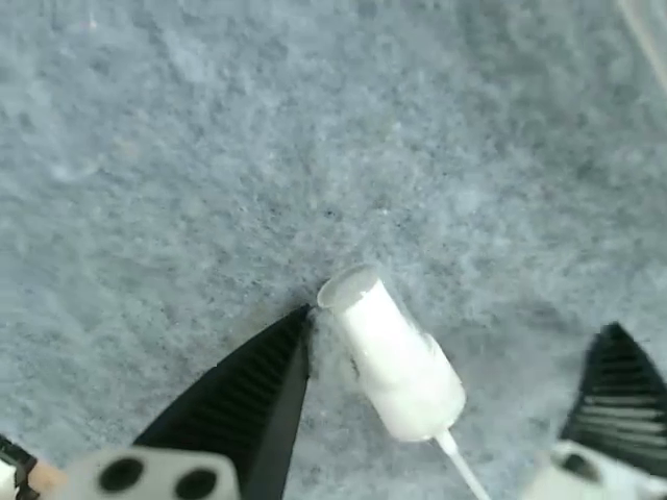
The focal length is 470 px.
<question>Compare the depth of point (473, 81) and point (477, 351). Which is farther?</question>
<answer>point (477, 351)</answer>
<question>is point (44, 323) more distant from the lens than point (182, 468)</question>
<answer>yes</answer>
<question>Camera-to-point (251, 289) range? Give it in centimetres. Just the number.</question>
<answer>12.4</answer>
